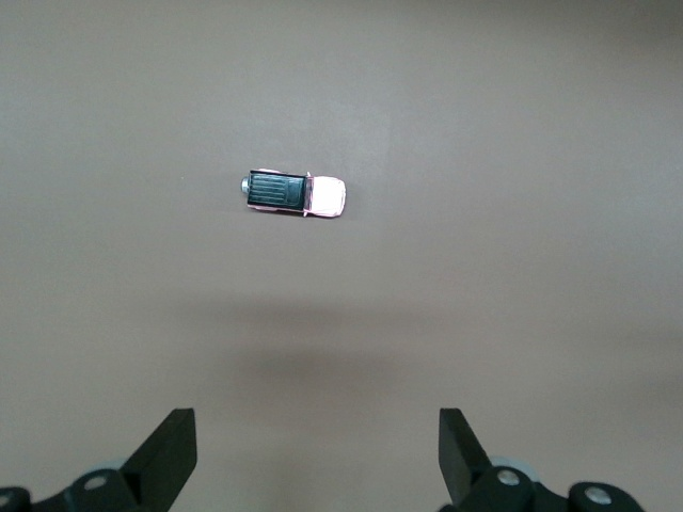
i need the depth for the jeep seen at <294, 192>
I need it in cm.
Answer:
approx. 52.6 centimeters
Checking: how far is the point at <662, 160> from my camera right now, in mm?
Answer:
approx. 571 millimeters
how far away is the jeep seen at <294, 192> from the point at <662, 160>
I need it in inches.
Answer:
approx. 20.1 inches
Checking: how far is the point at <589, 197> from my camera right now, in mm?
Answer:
approx. 573 millimeters
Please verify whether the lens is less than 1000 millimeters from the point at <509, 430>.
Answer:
yes
